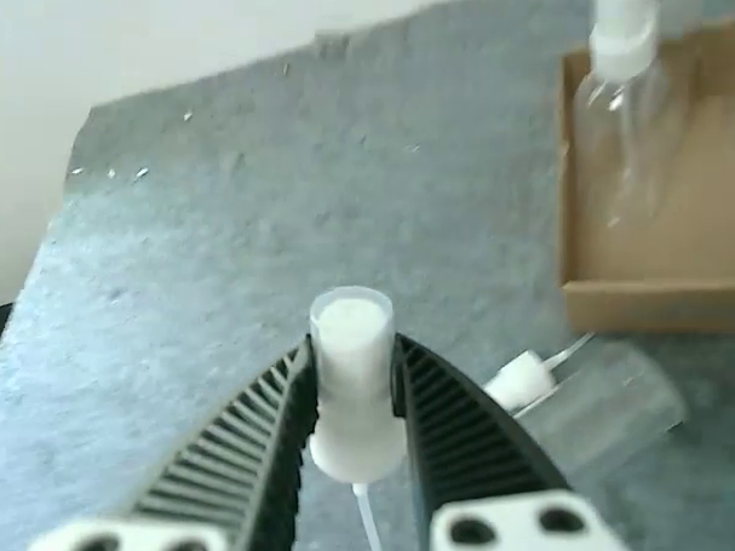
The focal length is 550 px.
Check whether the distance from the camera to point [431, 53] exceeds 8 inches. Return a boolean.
True
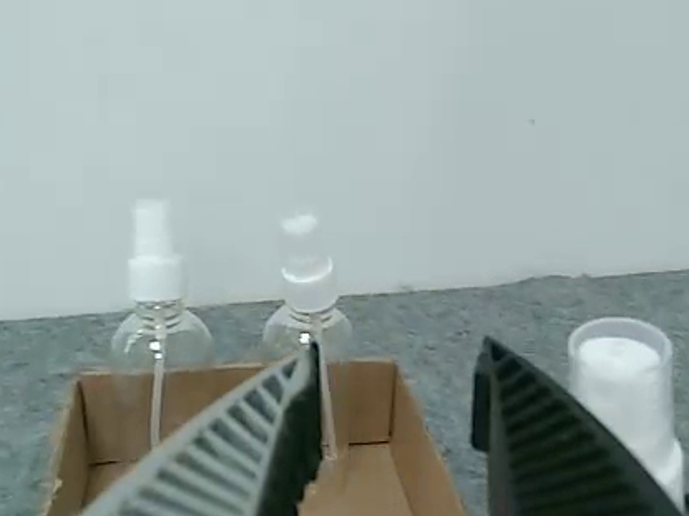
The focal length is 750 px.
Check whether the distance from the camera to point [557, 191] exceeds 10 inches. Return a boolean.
True
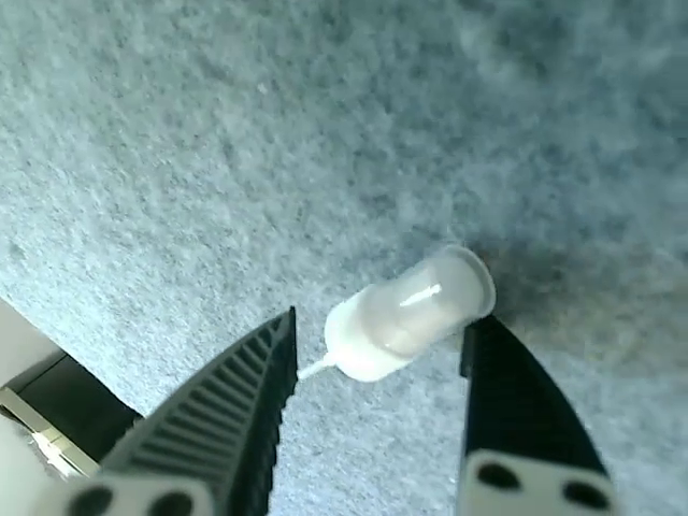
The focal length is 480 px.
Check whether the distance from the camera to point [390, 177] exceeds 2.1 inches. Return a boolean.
True
